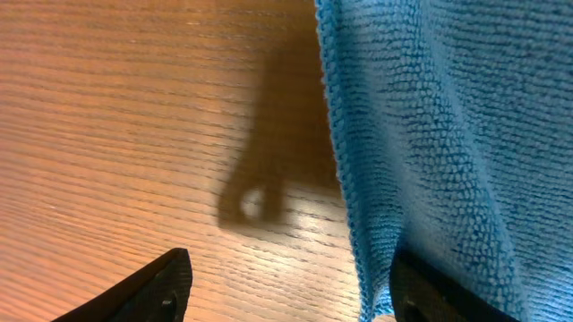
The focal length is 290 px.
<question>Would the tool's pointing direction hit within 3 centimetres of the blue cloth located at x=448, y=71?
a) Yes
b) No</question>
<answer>b</answer>
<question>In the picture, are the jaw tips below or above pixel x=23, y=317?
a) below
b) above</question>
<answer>b</answer>
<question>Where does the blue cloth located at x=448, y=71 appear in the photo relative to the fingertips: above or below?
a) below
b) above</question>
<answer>b</answer>
